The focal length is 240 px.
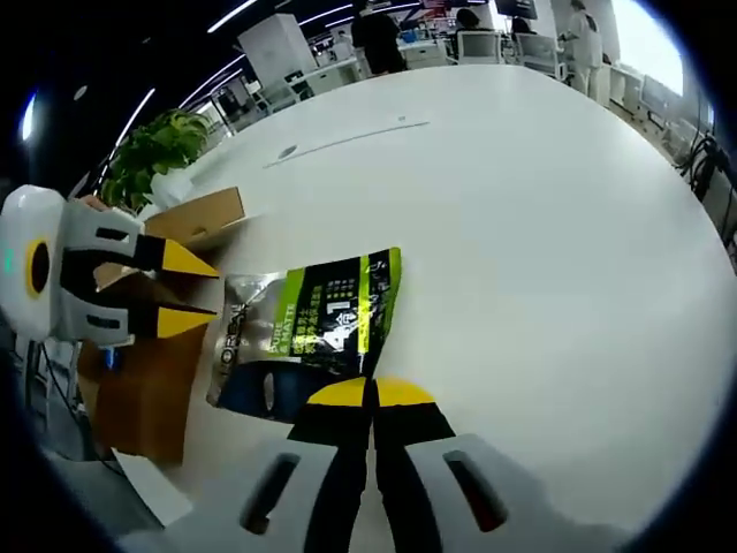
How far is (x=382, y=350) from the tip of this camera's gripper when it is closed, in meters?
0.014

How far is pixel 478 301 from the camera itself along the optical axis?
0.135m

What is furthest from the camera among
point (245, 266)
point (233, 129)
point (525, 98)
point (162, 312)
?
point (233, 129)

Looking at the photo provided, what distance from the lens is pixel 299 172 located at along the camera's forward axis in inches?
12.41

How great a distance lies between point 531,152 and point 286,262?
28.1cm

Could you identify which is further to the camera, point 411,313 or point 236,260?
point 236,260

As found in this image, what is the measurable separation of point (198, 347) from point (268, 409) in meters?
0.112

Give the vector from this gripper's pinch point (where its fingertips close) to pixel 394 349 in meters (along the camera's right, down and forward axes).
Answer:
(0.003, -0.010, 0.008)

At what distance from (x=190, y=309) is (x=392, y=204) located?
0.185 m

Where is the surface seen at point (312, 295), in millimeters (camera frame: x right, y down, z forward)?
(-41, 17, 172)

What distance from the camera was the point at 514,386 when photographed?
0.331ft

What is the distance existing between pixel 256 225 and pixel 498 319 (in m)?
0.270

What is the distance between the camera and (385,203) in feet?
0.699

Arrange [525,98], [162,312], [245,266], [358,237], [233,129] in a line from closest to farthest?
[162,312]
[358,237]
[245,266]
[525,98]
[233,129]

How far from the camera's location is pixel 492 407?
9.9 centimetres

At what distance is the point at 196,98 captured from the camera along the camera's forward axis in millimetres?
3618

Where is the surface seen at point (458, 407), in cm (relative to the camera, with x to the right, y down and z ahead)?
(4.6, 7.0, 10.5)

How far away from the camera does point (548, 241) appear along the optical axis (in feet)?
0.457

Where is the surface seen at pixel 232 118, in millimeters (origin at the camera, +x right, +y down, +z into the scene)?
(-3203, -3603, 4146)

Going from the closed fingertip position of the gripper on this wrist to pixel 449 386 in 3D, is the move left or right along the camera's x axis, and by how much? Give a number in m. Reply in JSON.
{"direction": "right", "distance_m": 0.031}

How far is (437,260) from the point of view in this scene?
161 millimetres

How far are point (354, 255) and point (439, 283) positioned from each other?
7.1 cm

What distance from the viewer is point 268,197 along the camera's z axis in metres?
0.301

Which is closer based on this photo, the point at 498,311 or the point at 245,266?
the point at 498,311

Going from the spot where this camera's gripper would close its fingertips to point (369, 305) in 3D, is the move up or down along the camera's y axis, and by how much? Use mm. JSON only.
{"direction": "up", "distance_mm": 34}

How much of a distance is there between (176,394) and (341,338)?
0.551 ft
